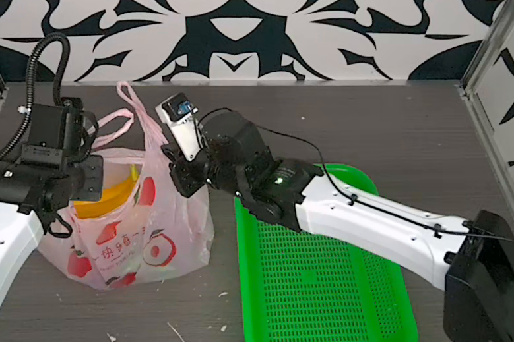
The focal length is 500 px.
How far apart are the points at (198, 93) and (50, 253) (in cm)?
59.1
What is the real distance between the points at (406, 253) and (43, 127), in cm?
42.9
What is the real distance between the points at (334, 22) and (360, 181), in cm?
41.7
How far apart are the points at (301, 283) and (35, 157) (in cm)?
54.6
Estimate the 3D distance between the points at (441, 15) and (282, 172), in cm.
75.0
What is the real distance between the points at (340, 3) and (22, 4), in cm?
71.1
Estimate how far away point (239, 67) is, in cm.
125.9
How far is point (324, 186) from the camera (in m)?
0.594
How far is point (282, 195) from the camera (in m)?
0.599
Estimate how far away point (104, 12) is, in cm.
113.5
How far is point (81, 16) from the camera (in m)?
1.142
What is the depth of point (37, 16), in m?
1.138
